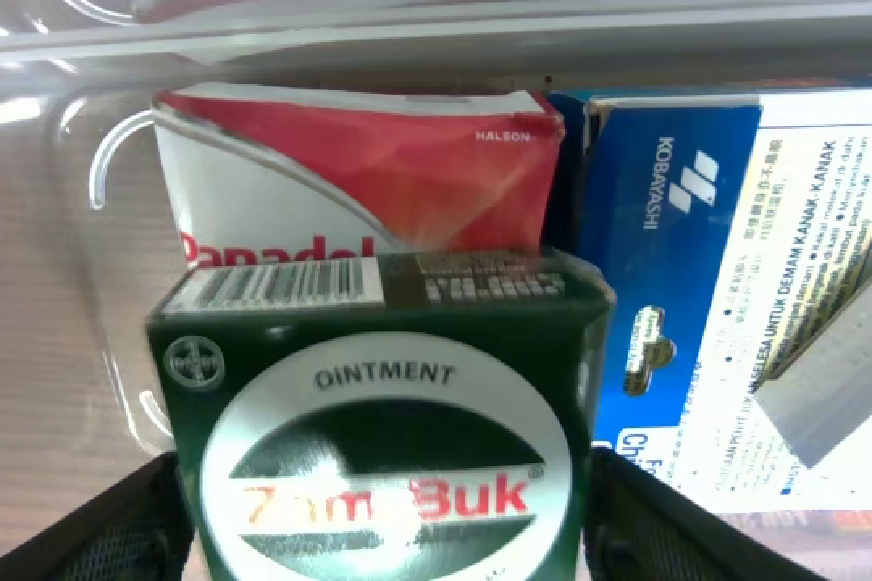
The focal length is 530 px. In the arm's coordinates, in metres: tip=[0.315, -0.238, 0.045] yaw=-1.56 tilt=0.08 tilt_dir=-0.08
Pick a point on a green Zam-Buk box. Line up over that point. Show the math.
Green Zam-Buk box: pixel (380, 378)
Where the gripper would land: (369, 477)
Offset right in the picture ≈ 0.001 m
Offset up in the picture ≈ 0.028 m
Picture right, in the arm's axes = (cos(yaw), sin(yaw)) = (cos(-1.56), sin(-1.56)) = (0.011, -1.000)
Picture up, in the arm's axes = (-sin(yaw), cos(yaw)) = (1.000, 0.011)
Move = offset right × picture right + offset up × picture up = 0.001 × (0.011, -1.000) + 0.028 × (1.000, 0.011) = (0.028, -0.001) m
Target = tip + move = (0.315, -0.238) + (0.028, -0.001) = (0.343, -0.239) m
Length of the move = √(0.028² + (-0.001)²) = 0.028 m
Lined up before the move (within 0.02 m)? 0.028 ≥ 0.02, so no
